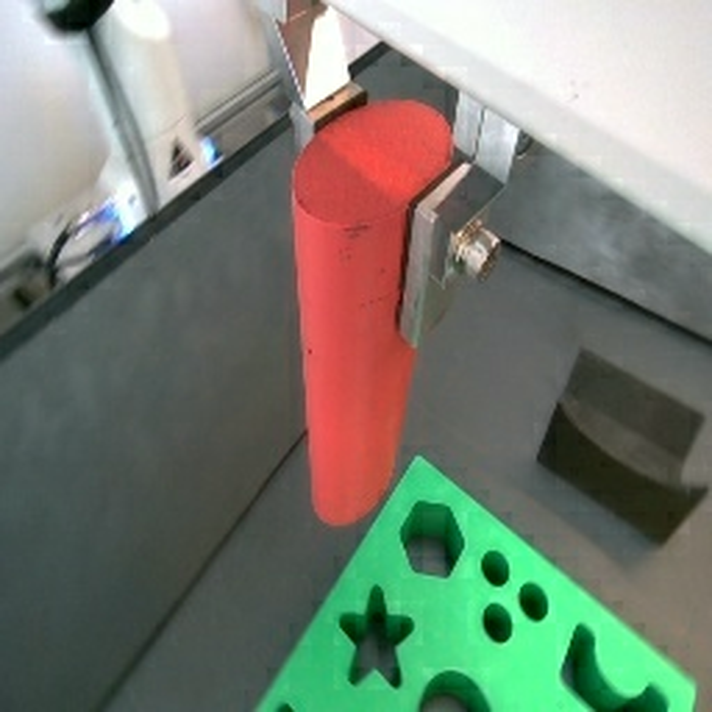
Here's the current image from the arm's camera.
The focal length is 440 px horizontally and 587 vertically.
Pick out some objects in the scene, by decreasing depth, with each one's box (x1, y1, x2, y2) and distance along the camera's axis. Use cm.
- black curved block: [537, 350, 706, 542]; 44.4 cm
- green shape sorting board: [259, 459, 695, 712]; 33.3 cm

